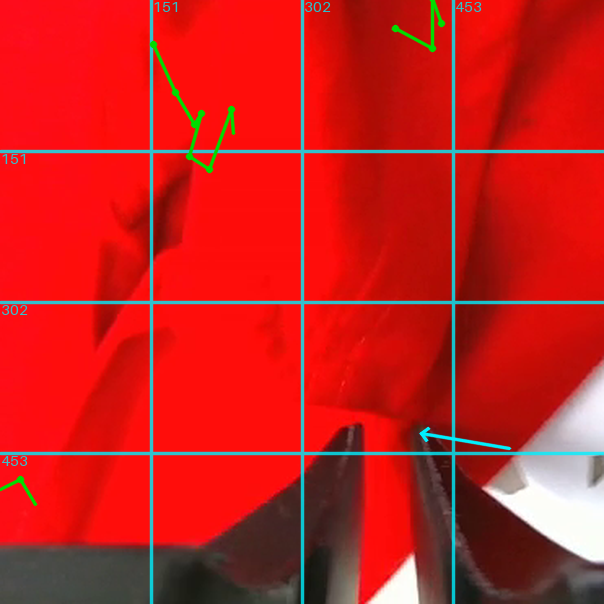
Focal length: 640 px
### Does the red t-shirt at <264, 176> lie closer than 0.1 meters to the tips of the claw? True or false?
True

